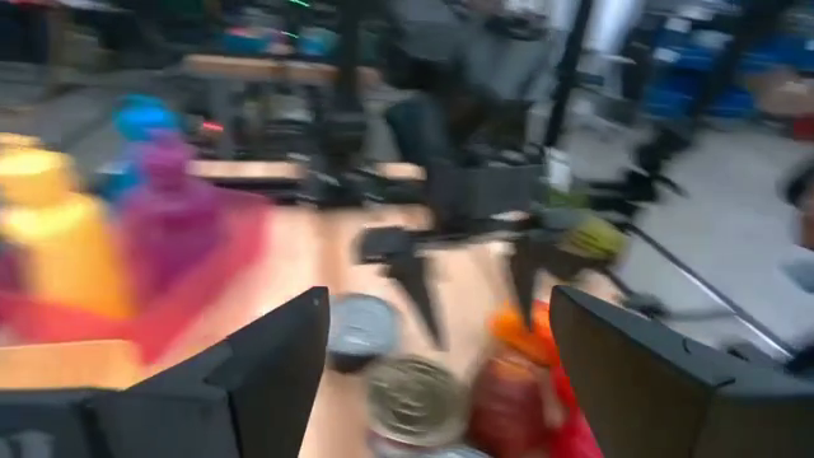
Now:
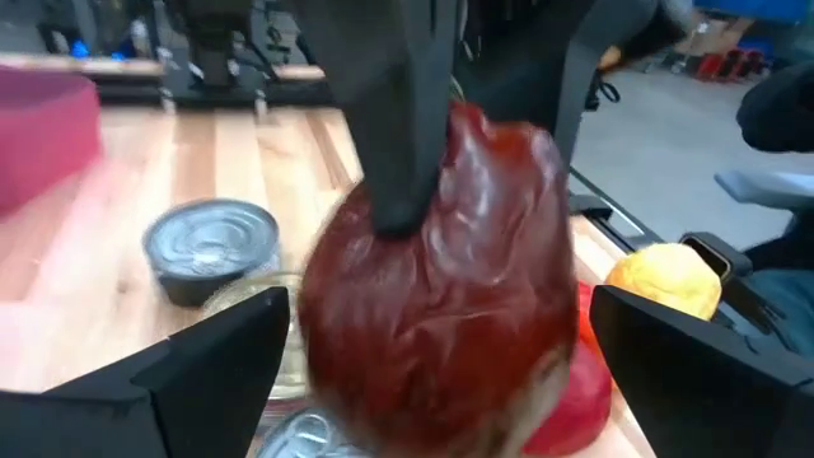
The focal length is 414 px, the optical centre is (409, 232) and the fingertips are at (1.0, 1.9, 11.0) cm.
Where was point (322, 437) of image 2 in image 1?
out of view
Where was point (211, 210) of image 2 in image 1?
[354, 302]
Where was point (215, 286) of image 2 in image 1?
[360, 360]
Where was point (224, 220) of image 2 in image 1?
[362, 310]
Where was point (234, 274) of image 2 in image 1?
[373, 352]
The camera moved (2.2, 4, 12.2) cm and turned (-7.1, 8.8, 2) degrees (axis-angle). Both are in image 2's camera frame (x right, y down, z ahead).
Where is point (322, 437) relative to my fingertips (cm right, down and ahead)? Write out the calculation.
Same point in image 1: out of view, so can't triangulate
Estimated depth ≈ 18.8 cm
Right of the camera = (x − centre x) × depth / focal length = (322 − 409) × 18.8 / 414 = -4.0 cm
Down from the camera = (y − centre y) × depth / focal length = (437 − 232) × 18.8 / 414 = 9.3 cm
Offset = (right, down, depth) − fingertips = (-4.0, 9.3, 18.8) − (1.0, 1.9, 11.0) = (-5.0, 7.4, 7.8) cm
Between the fingers? no
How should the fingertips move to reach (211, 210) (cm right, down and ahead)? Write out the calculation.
Same point in image 1: (354, 302)
Lens distortion: small
With the camera's turn undone = (354, 302) rotated by (7.1, -8.8, -2) degrees = (290, 254)
Disparity in x = 290 − 211 = 79 px
Pixels from centre = 290 − 409 = -119 px
Depth = (focal length × move right − pixels from centre × move ahead) / disparity = (414 × 2.2 − (-119) × 12.2) / 79 = (910.8 − (-1451.8)) / 79 = 2362.6 / 79 = 29.9 cm
Right of the camera = (x − centre x) × depth / focal length = (211 − 409) × 29.9 / 414 = -14.3 cm
Down from the camera = (y − centre y) × depth / focal length = (210 − 232) × 29.9 / 414 = -1.6 cm
Offset = (right, down, depth) − fingertips = (-14.3, -1.6, 29.9) − (1.0, 1.9, 11.0) = (-15.3, -3.5, 18.9) cm
Between the fingers? no
